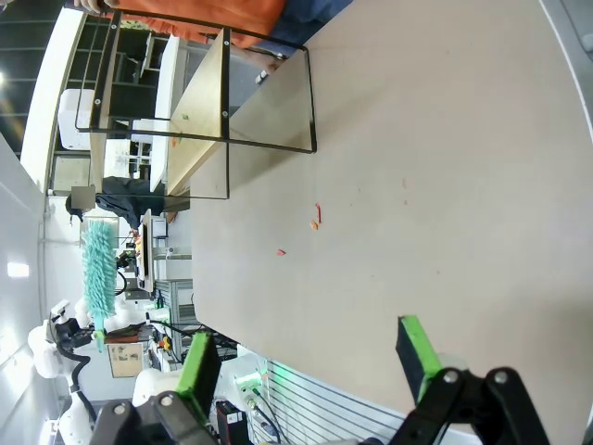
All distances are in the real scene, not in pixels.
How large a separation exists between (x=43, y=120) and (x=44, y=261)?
2562 mm

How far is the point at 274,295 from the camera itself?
0.646 meters

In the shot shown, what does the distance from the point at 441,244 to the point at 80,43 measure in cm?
680.2

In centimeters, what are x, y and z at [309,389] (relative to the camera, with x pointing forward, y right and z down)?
(79.4, 3.3, 41.4)

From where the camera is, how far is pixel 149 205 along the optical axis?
256.4 cm

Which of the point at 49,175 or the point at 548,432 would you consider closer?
the point at 548,432

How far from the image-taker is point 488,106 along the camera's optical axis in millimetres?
277

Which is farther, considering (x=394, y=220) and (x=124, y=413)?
(x=394, y=220)

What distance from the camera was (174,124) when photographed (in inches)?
28.32

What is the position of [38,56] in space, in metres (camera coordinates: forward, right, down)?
(4.050, -4.622, -3.100)

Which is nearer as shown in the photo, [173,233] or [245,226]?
[245,226]

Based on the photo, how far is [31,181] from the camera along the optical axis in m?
4.277

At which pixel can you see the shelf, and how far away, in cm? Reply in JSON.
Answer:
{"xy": [205, 111], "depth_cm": 50.4}

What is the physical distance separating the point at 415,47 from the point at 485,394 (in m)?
0.391

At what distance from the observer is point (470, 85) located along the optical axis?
293mm

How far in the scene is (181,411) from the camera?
0.092 m

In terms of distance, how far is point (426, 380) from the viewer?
94 mm

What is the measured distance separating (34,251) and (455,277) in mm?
6227
